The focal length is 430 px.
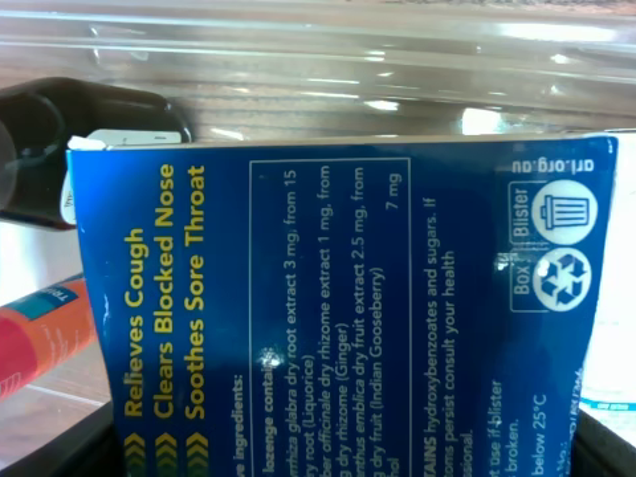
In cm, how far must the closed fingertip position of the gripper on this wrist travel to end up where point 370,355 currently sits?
3.8

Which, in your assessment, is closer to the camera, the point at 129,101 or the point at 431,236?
the point at 431,236

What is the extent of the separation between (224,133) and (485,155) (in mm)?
155

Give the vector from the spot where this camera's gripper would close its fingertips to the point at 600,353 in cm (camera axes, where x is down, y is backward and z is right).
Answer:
(0.2, -3.7, 8.6)

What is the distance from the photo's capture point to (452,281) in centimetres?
6.1

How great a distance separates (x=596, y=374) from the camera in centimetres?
13.4

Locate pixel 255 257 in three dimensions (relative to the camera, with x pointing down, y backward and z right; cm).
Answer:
(0.3, -6.2, -0.9)

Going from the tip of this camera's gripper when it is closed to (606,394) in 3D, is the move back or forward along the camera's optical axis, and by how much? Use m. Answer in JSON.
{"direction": "forward", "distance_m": 0.040}

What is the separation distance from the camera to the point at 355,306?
2.41 inches

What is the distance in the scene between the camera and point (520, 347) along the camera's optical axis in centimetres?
6.0

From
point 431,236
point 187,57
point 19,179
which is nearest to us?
point 431,236

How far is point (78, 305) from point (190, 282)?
13.3 centimetres

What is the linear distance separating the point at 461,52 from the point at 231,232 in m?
0.14

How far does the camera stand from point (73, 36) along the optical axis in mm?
201

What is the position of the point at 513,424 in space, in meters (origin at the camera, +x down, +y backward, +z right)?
(0.027, -0.060, 0.028)

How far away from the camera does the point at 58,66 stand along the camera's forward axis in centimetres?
20.6

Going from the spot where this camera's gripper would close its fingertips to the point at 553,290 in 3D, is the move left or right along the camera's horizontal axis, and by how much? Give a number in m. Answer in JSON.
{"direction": "right", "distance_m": 0.029}

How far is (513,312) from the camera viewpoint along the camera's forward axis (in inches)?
2.35

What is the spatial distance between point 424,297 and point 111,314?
0.150 ft

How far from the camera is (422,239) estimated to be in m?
0.06

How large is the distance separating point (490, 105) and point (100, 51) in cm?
17.4

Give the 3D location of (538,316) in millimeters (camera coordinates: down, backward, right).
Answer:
(11, -59, 31)

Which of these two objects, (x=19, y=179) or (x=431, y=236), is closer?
(x=431, y=236)

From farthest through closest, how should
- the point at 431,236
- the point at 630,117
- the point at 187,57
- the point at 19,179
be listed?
1. the point at 187,57
2. the point at 630,117
3. the point at 19,179
4. the point at 431,236

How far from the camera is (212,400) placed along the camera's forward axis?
6.4 cm

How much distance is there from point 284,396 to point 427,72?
148mm

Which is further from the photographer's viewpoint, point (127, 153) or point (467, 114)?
point (467, 114)
